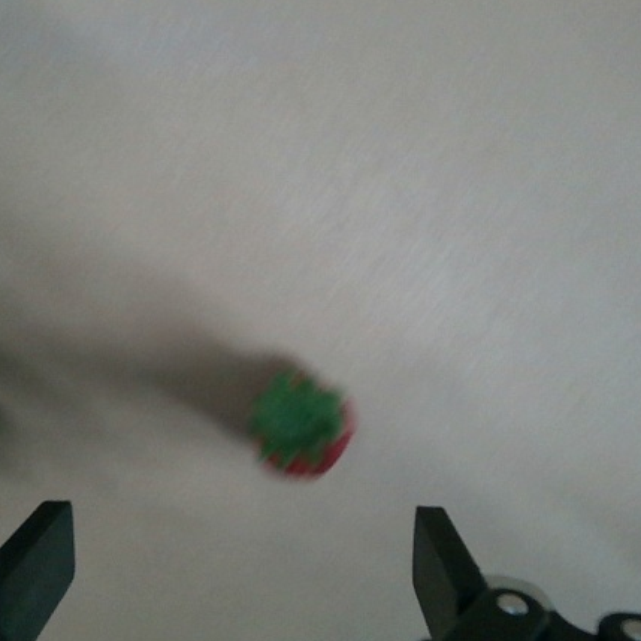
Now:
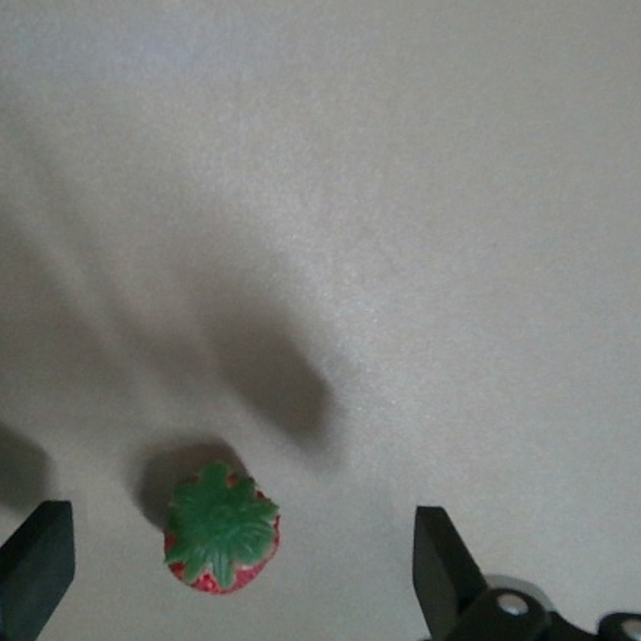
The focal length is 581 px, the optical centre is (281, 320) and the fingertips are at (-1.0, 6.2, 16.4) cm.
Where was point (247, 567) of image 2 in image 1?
[334, 443]
